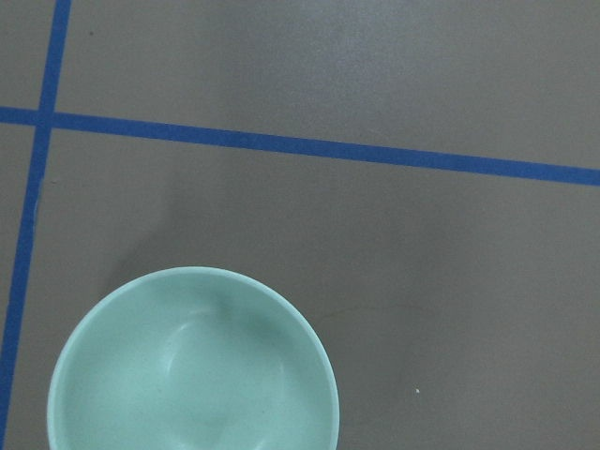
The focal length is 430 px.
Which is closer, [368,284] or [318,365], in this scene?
[318,365]

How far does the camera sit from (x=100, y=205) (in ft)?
0.857

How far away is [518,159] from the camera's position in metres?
0.262

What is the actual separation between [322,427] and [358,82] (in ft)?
0.637

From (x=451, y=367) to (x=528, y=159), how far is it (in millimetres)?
134

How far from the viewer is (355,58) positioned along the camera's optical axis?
0.264m

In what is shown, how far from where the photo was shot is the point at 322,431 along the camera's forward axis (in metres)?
0.207

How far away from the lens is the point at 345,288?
0.260 m

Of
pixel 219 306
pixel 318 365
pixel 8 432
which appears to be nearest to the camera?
pixel 318 365

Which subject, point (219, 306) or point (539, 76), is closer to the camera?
point (219, 306)

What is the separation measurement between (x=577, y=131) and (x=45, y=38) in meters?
0.331

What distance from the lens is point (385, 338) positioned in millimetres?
259

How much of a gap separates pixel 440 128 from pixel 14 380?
11.69 inches

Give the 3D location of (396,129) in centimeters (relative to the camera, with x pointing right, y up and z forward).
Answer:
(5.8, 5.7, 26.3)

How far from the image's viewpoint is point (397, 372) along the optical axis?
0.258 metres

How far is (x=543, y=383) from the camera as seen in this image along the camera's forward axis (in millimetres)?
258

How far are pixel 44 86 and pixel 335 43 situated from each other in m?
0.180

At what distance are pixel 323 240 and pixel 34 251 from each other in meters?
0.175

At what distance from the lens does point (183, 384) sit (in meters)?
0.246

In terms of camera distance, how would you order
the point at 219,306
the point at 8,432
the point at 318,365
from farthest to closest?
the point at 8,432 → the point at 219,306 → the point at 318,365

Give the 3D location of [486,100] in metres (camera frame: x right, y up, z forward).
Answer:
(0.113, 0.075, 0.263)

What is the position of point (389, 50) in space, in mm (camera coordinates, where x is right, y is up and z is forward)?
(55, 106, 264)
